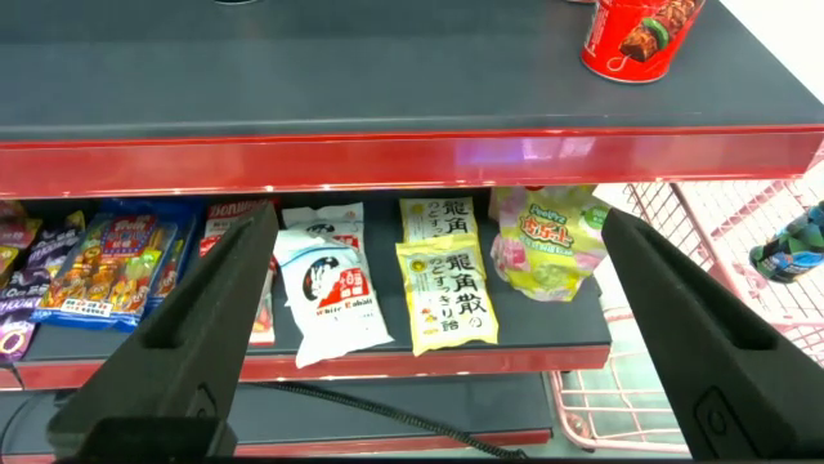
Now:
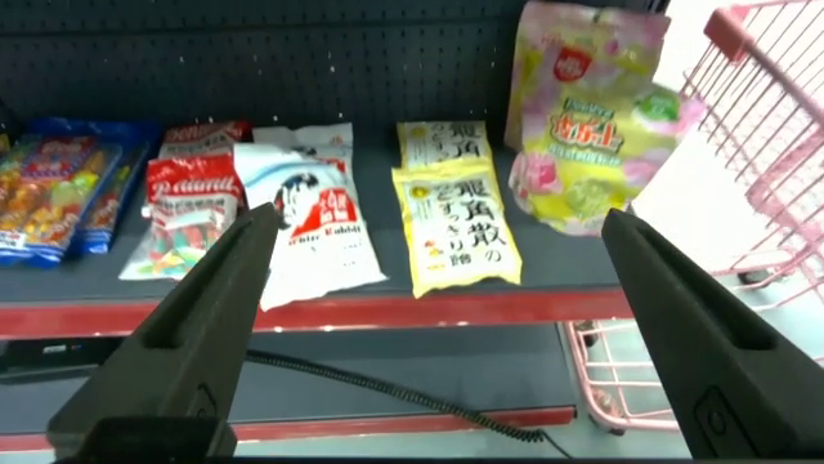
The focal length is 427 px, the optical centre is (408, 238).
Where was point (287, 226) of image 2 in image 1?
[314, 297]
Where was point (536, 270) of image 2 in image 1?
[511, 331]
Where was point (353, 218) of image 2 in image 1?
[366, 292]
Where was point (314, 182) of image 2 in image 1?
[336, 263]
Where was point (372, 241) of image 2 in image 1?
[381, 309]
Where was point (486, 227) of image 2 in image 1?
[470, 297]
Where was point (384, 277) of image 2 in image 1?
[391, 339]
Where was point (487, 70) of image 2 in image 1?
hidden
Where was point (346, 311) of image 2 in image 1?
[363, 364]
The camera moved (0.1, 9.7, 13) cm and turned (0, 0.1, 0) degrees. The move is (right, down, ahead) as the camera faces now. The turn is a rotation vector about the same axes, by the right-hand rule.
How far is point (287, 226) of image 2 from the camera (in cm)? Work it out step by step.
Match in image 1: (314, 297)
Lens distortion: small
With the camera's turn undone = (314, 297) rotated by (0, -0.1, 0) degrees = (313, 297)
Parallax in y = 297 - 226 = 71 px
Pixels from centre = 297 - 238 = 59 px
Depth = (focal length * move down - pixels from centre * move ahead) / parallax = (427 * 9.7 - 59 * 13) / 71 = (4141.9 - 767) / 71 = 3374.9 / 71 = 47.5 cm
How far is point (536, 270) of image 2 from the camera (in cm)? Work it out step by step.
Match in image 1: (511, 331)
Lens distortion: small
With the camera's turn undone = (511, 331) rotated by (0, -0.1, 0) degrees = (510, 331)
Parallax in y = 331 - 270 = 61 px
Pixels from centre = 331 - 238 = 93 px
Depth = (focal length * move down - pixels from centre * move ahead) / parallax = (427 * 9.7 - 93 * 13) / 61 = (4141.9 - 1209) / 61 = 2932.9 / 61 = 48.1 cm
